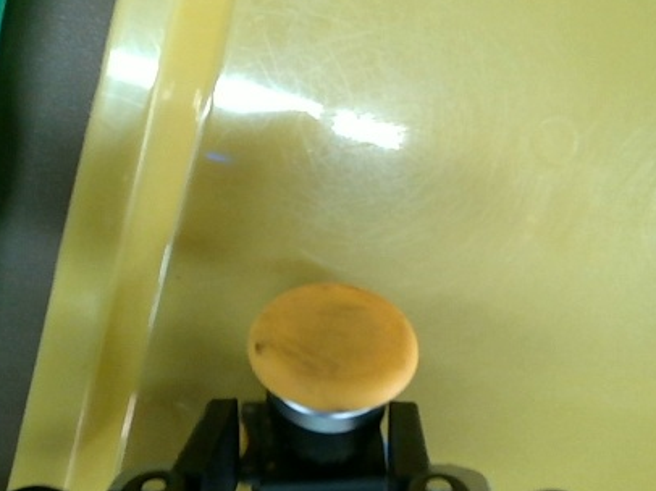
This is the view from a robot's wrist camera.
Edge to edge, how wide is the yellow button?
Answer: Around 0.039 m across.
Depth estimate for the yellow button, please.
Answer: About 0.144 m.
